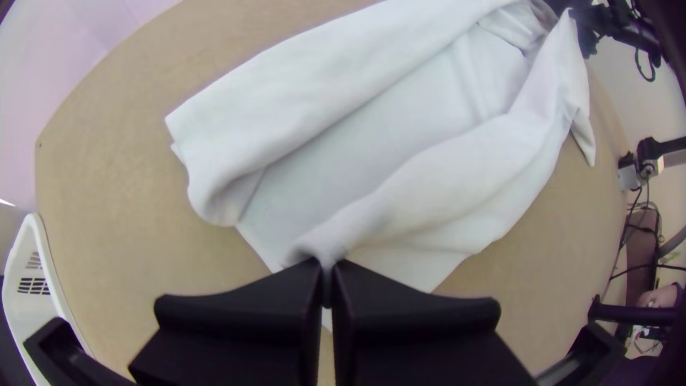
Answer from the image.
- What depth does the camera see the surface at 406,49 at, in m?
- 0.194 m.
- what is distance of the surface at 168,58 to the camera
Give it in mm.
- 199 mm.
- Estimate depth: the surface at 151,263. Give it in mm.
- 165 mm.
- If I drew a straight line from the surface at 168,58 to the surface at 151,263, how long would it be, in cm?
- 21.2 cm.
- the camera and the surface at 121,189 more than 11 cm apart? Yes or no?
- Yes.
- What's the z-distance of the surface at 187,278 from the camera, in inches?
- 6.6 in.
